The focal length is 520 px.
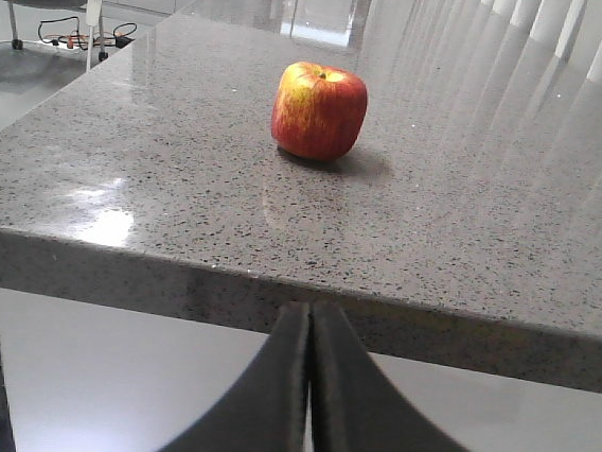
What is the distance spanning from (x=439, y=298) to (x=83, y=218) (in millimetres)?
191

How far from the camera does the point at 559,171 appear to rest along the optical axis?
1.516 feet

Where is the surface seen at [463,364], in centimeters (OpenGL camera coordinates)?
(8.7, -7.4, -28.1)

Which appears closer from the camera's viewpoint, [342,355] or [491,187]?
[342,355]

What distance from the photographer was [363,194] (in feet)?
1.169

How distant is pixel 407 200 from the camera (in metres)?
0.362

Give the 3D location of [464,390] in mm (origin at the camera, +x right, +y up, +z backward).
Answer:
(90, -91, -291)

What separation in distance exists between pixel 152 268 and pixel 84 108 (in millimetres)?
193

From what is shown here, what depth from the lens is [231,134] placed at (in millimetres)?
405

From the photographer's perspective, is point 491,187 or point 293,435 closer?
point 293,435

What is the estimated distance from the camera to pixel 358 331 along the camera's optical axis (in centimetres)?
27.3

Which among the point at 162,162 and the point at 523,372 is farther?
the point at 162,162

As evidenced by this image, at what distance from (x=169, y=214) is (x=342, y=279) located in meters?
0.104

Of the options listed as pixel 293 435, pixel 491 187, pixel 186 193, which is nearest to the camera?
pixel 293 435

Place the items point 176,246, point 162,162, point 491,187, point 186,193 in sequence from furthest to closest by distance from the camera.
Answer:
point 491,187, point 162,162, point 186,193, point 176,246

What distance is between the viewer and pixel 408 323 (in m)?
0.271

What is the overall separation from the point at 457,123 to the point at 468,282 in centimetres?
28.0

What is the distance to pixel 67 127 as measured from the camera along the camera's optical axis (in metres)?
0.366

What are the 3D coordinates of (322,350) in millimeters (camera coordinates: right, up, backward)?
(4, -22, -93)

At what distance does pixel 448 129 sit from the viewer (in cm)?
50.6

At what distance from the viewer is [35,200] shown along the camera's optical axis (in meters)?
0.285

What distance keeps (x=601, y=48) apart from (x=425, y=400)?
768 mm

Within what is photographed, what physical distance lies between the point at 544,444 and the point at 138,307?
0.806ft
